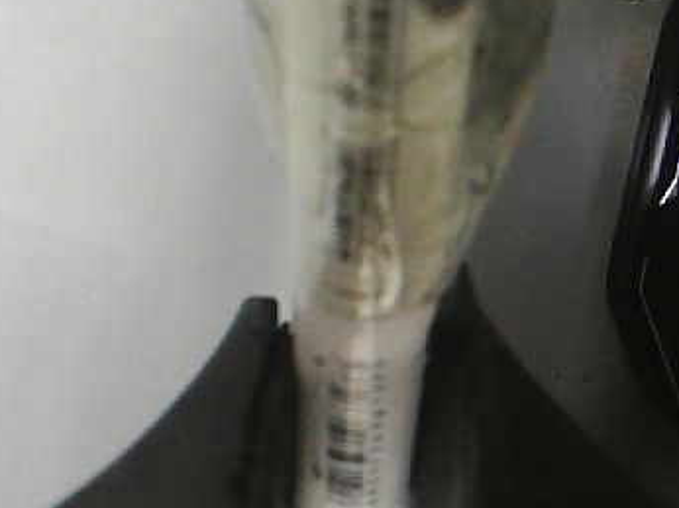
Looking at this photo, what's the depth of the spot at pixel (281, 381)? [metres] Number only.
0.105
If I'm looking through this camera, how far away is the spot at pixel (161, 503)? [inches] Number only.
3.1
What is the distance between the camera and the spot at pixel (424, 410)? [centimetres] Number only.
11.2
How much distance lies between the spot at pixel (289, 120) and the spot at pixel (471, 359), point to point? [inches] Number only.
1.3
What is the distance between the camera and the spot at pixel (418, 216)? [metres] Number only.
0.092
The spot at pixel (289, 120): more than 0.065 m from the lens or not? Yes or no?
Yes
